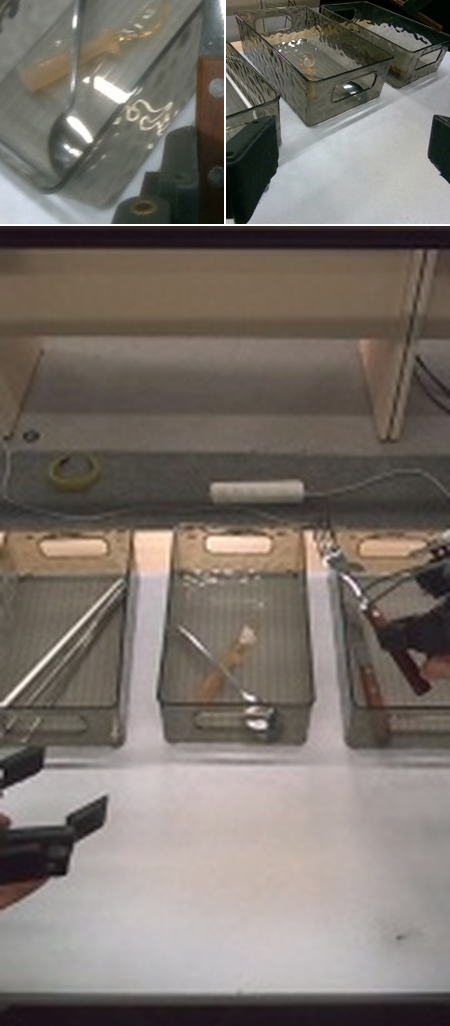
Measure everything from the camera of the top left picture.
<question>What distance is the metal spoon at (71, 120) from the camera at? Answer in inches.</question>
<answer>10.7</answer>
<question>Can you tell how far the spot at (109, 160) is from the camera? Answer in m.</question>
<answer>0.194</answer>
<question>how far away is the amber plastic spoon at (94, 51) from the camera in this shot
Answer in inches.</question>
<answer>11.1</answer>
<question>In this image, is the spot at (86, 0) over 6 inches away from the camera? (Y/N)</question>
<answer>Y</answer>
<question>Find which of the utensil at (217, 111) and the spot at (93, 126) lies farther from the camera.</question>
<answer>spot at (93, 126)</answer>
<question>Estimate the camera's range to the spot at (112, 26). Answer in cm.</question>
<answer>29.8</answer>
